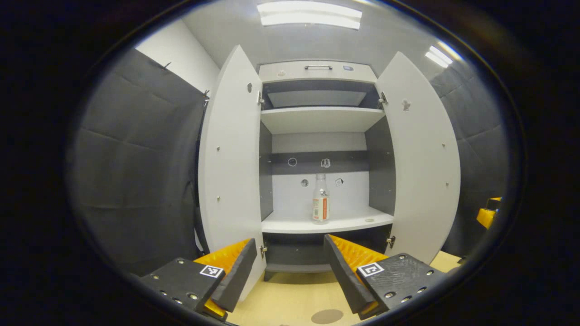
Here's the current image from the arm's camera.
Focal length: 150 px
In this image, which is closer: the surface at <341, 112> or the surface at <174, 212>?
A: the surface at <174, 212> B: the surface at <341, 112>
B
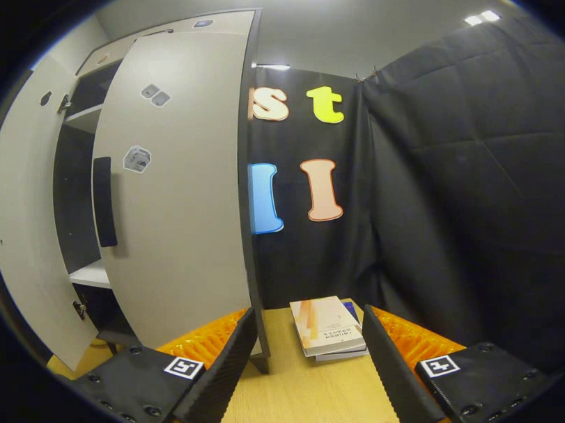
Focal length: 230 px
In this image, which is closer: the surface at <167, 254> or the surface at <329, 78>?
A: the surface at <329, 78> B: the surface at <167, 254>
B
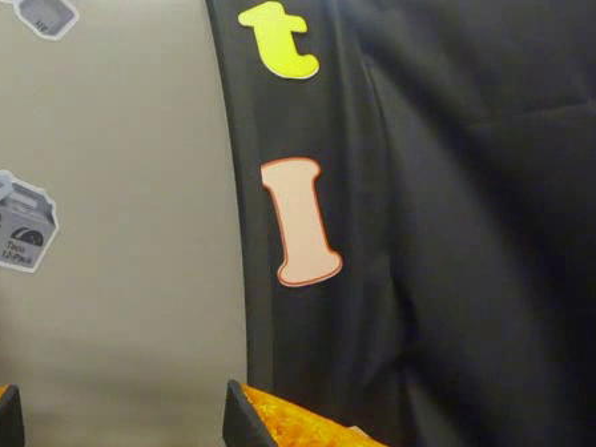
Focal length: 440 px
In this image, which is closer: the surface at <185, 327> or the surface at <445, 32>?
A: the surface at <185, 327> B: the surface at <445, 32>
A
